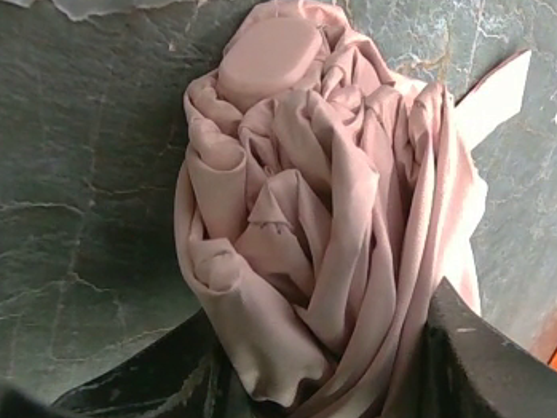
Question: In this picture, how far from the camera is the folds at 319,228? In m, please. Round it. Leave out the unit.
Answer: 0.10

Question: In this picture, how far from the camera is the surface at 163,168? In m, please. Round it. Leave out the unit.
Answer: 0.12

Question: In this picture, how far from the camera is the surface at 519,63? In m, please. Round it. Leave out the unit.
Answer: 0.23

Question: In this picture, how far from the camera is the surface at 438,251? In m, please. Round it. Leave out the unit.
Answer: 0.11

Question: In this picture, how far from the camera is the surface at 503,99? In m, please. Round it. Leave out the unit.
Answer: 0.24

